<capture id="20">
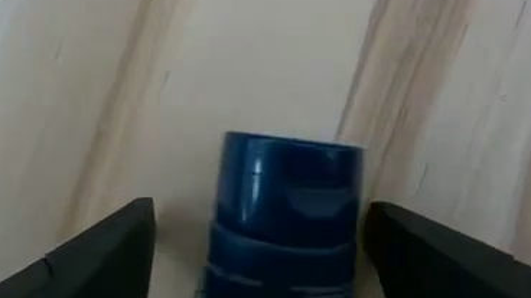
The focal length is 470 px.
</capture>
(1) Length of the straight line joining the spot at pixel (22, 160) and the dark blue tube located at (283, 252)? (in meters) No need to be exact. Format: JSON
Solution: {"result_m": 0.06}
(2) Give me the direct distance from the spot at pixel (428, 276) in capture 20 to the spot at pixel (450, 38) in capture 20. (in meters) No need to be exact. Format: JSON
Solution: {"result_m": 0.05}
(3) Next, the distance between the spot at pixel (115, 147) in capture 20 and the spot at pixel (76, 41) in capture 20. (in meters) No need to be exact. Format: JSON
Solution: {"result_m": 0.03}
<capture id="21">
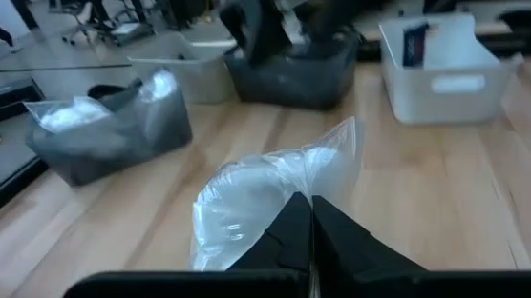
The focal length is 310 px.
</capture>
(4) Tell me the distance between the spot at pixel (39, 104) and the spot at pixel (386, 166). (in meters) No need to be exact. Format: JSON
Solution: {"result_m": 0.46}
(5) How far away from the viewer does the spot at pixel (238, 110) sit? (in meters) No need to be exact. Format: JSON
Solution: {"result_m": 0.51}
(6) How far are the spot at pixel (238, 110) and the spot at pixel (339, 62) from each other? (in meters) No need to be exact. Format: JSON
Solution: {"result_m": 0.18}
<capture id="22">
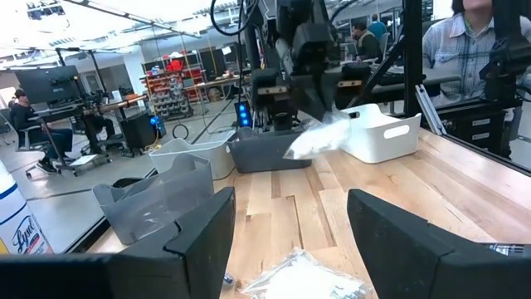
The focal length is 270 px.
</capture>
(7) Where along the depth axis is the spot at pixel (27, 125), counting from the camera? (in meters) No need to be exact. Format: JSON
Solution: {"result_m": 3.06}
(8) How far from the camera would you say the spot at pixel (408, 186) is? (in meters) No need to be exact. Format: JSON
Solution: {"result_m": 0.36}
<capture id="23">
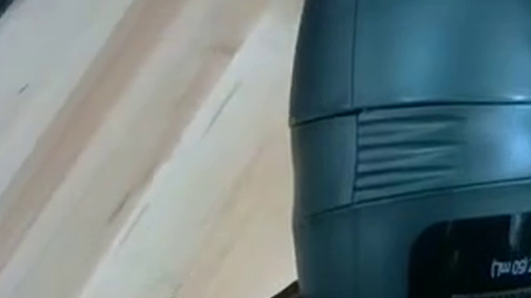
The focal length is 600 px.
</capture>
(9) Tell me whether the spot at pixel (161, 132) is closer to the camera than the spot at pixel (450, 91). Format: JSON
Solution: {"result": false}
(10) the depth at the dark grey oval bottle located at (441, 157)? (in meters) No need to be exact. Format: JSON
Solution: {"result_m": 0.08}
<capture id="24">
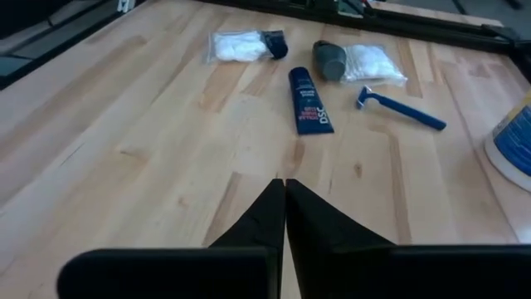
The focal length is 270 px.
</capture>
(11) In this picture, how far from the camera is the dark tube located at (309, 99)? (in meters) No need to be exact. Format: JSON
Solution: {"result_m": 0.34}
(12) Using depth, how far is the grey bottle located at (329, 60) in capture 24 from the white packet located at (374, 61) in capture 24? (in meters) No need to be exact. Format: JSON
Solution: {"result_m": 0.08}
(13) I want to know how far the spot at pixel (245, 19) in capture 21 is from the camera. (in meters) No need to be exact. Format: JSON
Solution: {"result_m": 0.29}
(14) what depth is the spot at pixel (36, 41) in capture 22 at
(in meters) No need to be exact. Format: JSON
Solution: {"result_m": 3.42}
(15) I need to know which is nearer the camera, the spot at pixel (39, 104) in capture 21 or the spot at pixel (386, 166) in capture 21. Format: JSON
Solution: {"result": "spot at pixel (386, 166) in capture 21"}
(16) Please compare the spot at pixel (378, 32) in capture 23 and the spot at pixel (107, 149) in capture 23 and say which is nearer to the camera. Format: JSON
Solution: {"result": "spot at pixel (378, 32) in capture 23"}
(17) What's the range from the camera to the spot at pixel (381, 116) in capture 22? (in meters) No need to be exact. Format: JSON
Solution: {"result_m": 0.52}
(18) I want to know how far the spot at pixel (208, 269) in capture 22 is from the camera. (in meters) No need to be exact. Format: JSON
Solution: {"result_m": 0.07}
